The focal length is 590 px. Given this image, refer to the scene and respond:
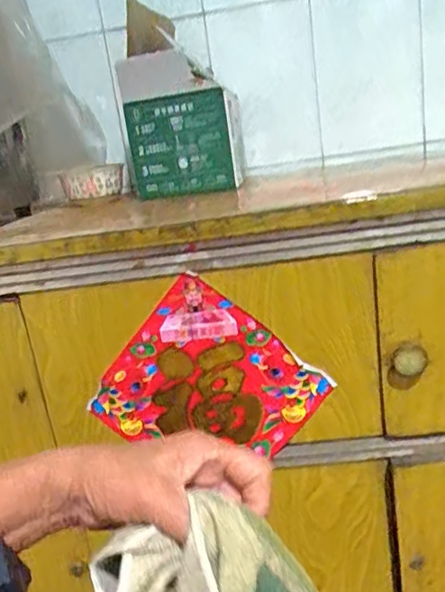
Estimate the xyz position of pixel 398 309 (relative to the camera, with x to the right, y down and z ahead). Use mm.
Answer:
(202, 16, 676)

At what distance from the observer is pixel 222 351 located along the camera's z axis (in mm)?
705

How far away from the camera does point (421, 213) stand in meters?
0.65

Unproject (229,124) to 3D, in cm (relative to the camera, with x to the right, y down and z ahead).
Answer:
(1.1, -27.5, 95.3)

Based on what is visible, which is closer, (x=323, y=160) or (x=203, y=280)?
(x=203, y=280)

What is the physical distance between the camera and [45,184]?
105.7 centimetres

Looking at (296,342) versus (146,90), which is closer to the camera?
(296,342)

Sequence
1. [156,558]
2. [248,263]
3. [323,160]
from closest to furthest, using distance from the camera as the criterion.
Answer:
[156,558] → [248,263] → [323,160]

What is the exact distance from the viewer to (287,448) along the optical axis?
2.394 ft

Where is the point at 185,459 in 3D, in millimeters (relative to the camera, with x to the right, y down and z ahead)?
(-22, 98, 346)

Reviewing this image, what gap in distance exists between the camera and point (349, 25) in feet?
4.00

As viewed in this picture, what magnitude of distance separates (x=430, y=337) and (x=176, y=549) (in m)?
0.45

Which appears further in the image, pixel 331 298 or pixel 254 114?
pixel 254 114

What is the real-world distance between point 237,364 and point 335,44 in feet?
2.72

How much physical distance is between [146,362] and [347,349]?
244 mm

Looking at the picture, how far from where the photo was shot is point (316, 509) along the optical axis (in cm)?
76.6

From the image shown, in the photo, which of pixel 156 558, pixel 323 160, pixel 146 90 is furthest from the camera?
pixel 323 160

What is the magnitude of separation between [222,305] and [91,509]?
0.38 metres

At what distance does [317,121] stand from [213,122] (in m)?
0.40

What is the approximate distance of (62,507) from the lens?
34.9cm

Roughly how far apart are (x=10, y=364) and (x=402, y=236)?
1.660 ft

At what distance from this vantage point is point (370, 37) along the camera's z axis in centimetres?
122.9

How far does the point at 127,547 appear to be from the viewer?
1.053 ft
